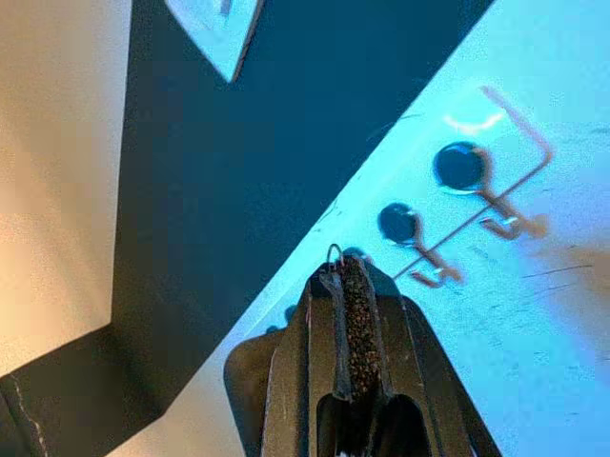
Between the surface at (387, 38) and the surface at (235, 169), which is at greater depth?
The surface at (235, 169)
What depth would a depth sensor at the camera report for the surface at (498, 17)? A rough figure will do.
13 centimetres
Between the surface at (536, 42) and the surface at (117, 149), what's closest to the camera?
The surface at (536, 42)
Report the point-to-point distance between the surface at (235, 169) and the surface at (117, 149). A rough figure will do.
20 centimetres
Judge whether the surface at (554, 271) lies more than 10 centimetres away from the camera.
Yes
